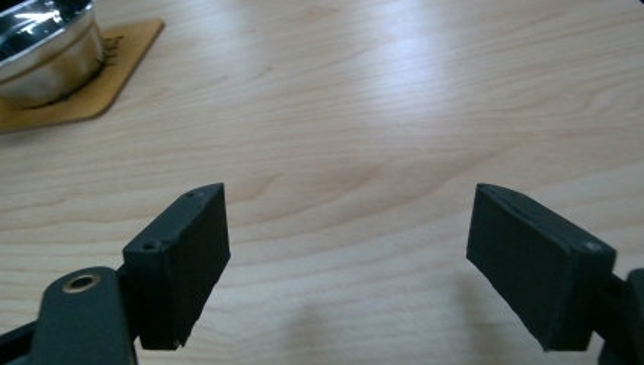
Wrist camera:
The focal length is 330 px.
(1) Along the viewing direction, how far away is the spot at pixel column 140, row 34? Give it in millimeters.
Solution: approximately 309 mm
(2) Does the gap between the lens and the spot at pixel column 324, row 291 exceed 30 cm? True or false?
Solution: false
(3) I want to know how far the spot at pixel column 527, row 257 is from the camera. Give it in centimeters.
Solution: approximately 7 cm
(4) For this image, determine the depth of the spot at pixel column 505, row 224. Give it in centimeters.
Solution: approximately 8 cm
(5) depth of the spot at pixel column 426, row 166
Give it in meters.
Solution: approximately 0.15 m
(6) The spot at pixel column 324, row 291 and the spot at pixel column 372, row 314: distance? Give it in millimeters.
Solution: approximately 20 mm
